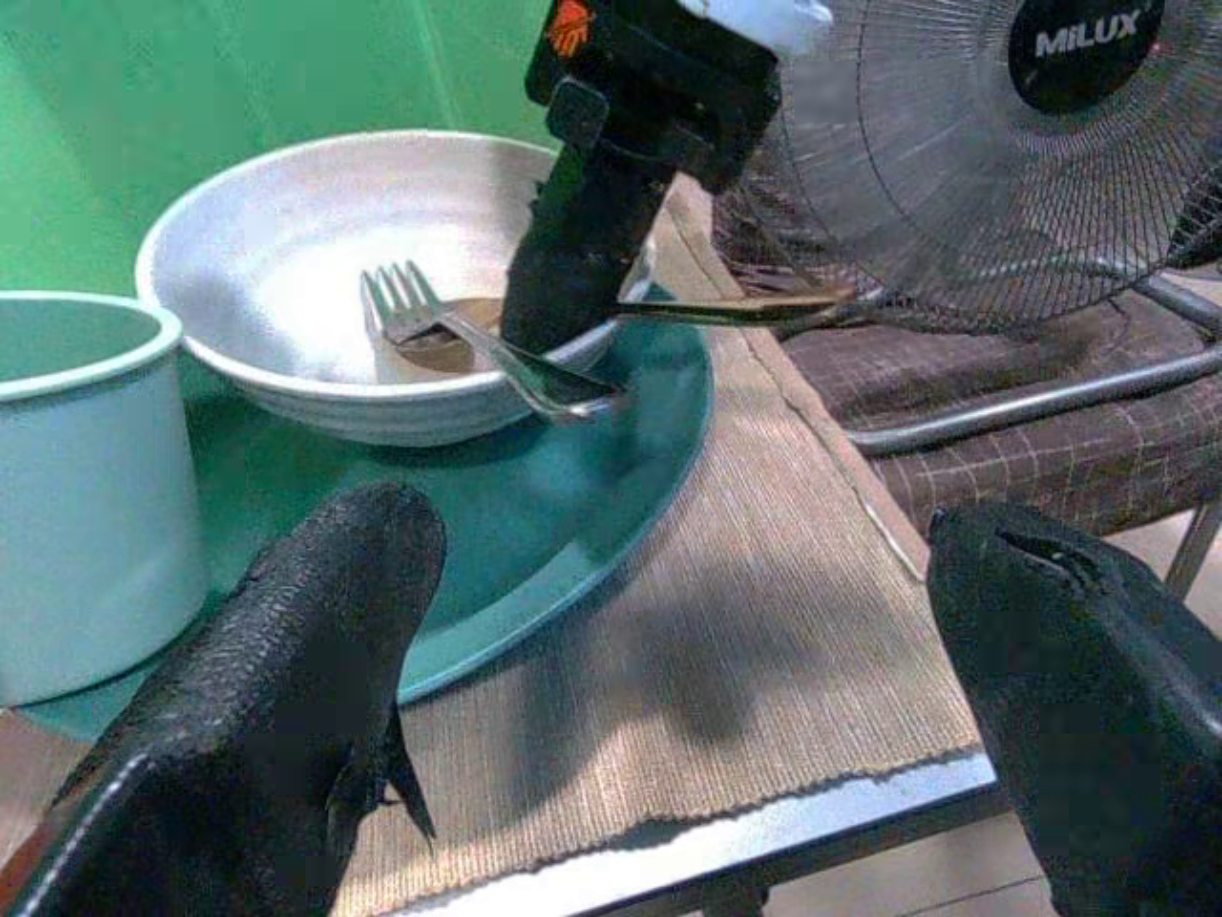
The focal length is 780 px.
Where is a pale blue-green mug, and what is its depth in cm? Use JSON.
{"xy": [104, 581], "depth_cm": 17.1}
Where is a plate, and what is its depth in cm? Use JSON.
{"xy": [545, 505], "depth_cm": 23.8}
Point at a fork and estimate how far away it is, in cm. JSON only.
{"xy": [401, 300], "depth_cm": 29.0}
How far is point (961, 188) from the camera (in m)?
0.571
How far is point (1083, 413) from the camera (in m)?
0.679
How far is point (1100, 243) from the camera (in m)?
0.603
